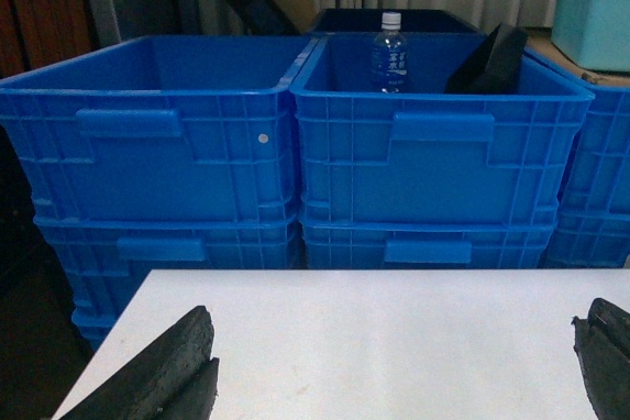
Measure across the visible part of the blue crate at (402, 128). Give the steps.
Actual size ≈ 29.3 cm
Opposite edges: (301, 127), (577, 131)
Size in the image = √((577 − 301)² + (131 − 127)²) = 276 px
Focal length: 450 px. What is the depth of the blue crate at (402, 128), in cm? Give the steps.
Distance = focal length × actual size / size in the image = 450 × 29.3 / 276 = 47.8 cm
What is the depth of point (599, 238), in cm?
57.3
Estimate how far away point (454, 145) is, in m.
0.476
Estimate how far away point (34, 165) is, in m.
0.487
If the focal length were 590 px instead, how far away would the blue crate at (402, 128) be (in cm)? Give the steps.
Distance = focal length × actual size / size in the image = 590 × 29.3 / 276 = 62.6 cm
